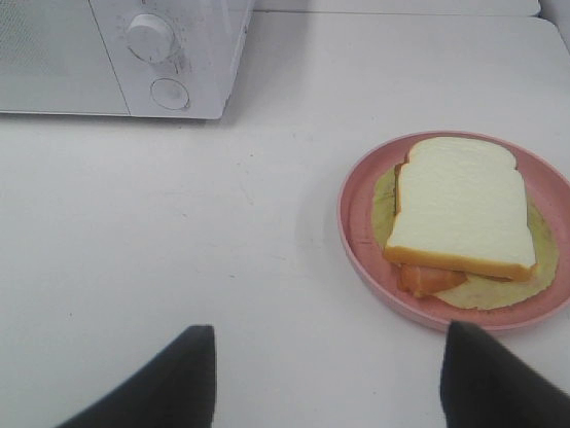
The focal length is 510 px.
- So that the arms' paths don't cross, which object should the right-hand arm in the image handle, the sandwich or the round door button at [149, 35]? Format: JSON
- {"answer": "the sandwich"}
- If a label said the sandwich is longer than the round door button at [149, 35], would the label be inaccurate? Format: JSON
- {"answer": "no"}
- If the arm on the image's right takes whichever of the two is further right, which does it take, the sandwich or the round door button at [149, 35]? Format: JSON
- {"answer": "the sandwich"}
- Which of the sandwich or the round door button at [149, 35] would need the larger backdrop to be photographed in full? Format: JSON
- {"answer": "the sandwich"}
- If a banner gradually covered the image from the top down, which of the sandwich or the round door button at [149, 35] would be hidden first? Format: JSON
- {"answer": "the round door button"}
